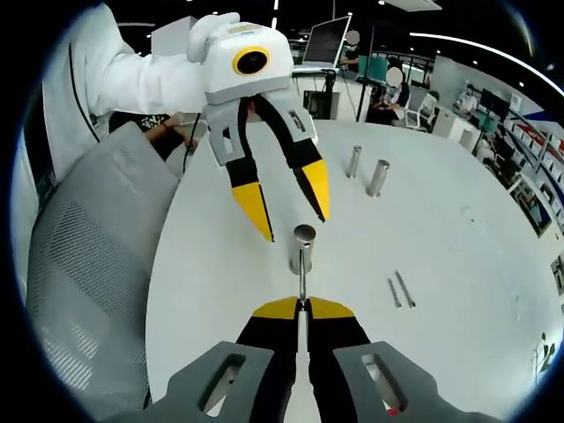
<question>Report the point-to-point distance between the short upright steel cylinder located at (x=303, y=242) and the spot at (x=376, y=238). I need it in cm. Roughly is fine.</question>
<answer>13 cm</answer>
<question>what is distance of the short upright steel cylinder located at (x=303, y=242) to the camera
I need it in cm. Roughly is fine.</question>
<answer>16 cm</answer>
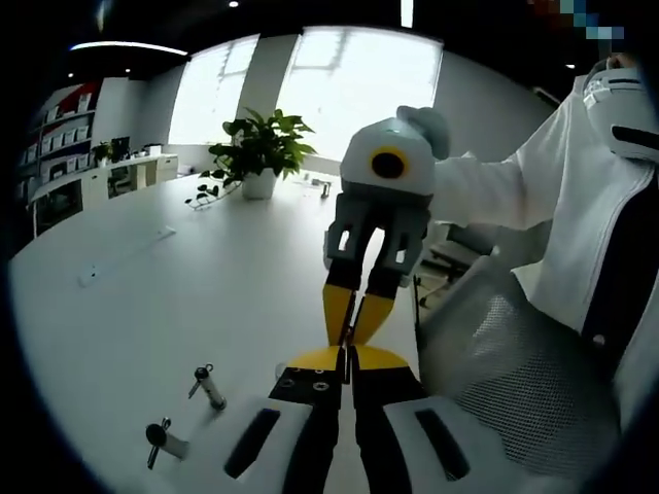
<question>Report the point-to-point distance between the potted plant located at (x=256, y=153) and the spot at (x=427, y=301). I need it in cm. Roughly is fine.</question>
<answer>158 cm</answer>
<question>what is distance of the spot at (x=359, y=292) to the camera
I need it in cm. Roughly is fine.</question>
<answer>39 cm</answer>
